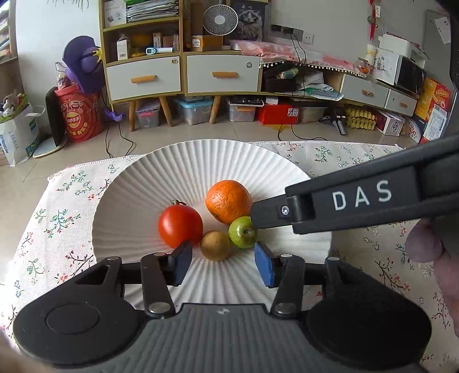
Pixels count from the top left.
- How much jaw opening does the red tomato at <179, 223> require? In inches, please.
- Approx. 1.5 inches
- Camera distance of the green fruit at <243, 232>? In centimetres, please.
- Approx. 16.2 centimetres
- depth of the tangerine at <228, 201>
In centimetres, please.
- Approx. 18.3 centimetres
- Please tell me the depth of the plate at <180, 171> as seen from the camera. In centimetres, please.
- Approx. 23.4 centimetres
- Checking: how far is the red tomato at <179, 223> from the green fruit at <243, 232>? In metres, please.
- Approx. 0.051 metres
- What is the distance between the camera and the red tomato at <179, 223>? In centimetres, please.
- Approx. 16.7 centimetres
